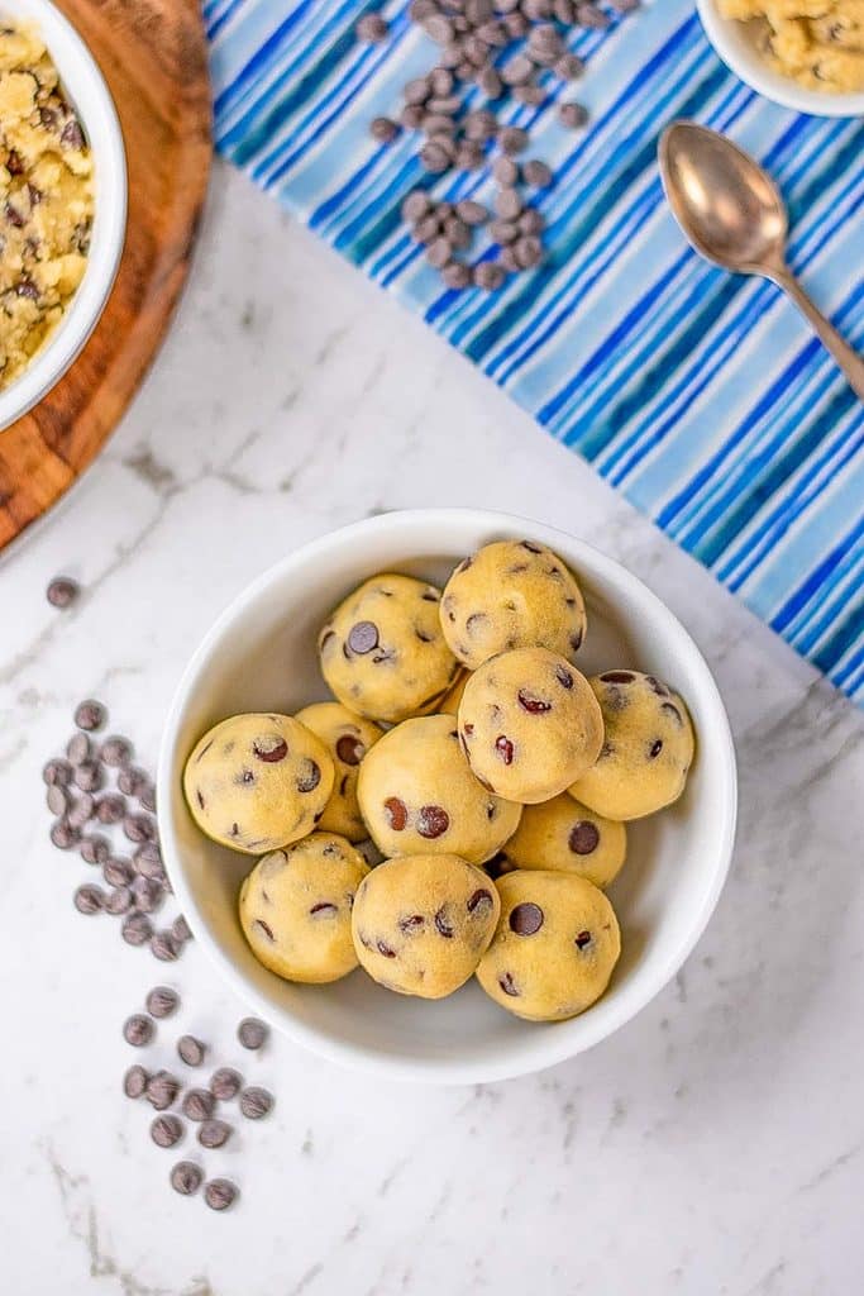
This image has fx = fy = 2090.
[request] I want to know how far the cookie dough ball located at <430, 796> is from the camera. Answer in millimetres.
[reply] About 549 millimetres.
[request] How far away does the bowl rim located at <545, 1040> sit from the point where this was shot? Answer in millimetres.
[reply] About 572 millimetres.
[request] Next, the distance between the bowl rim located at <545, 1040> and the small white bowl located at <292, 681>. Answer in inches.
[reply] About 5.1 inches.
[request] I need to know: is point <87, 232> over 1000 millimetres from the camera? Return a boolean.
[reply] False
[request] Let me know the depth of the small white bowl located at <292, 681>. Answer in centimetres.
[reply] About 61.7 centimetres.
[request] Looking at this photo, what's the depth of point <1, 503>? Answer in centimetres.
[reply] About 64.1 centimetres.
